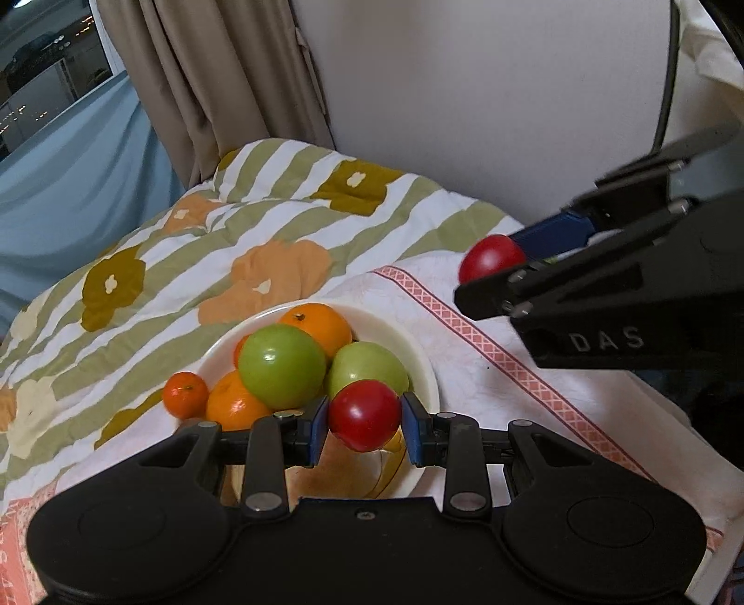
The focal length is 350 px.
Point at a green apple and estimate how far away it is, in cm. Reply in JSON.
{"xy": [280, 362], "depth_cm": 19.4}
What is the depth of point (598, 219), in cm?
12.3
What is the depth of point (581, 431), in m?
0.205
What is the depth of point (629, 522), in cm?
4.2
